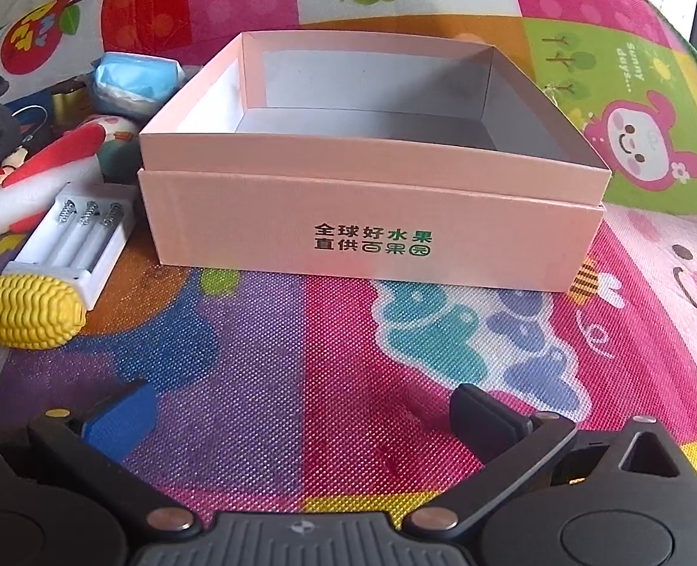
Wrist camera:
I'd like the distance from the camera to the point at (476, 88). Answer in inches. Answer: The depth is 12.7 inches.
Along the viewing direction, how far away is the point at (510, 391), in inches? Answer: It's about 6.4 inches away.
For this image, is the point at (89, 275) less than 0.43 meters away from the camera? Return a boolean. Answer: True
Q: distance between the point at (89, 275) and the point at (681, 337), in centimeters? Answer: Around 30.0 centimeters.
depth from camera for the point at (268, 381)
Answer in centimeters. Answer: It's about 16.1 centimeters away.
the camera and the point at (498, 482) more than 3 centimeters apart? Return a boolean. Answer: True
